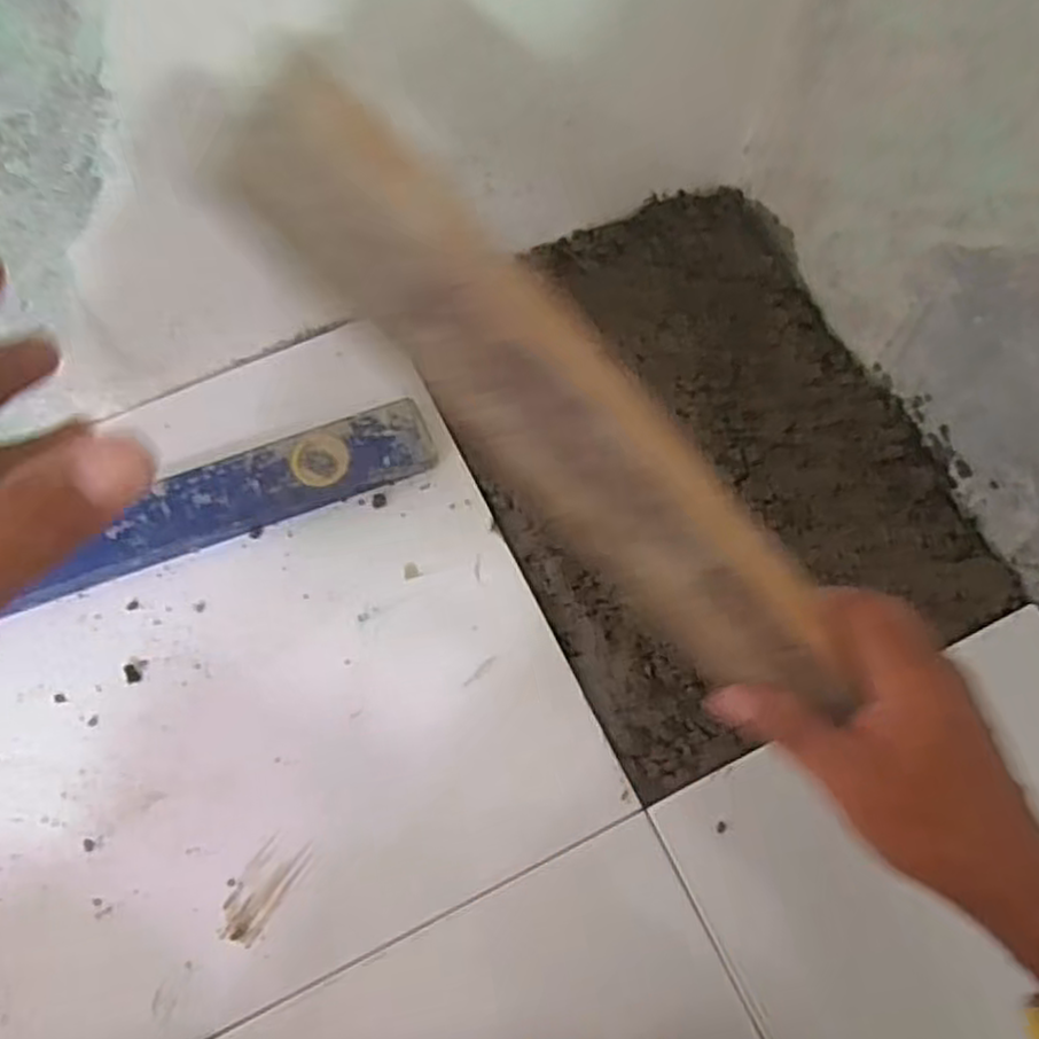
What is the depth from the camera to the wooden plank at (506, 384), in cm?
32.7
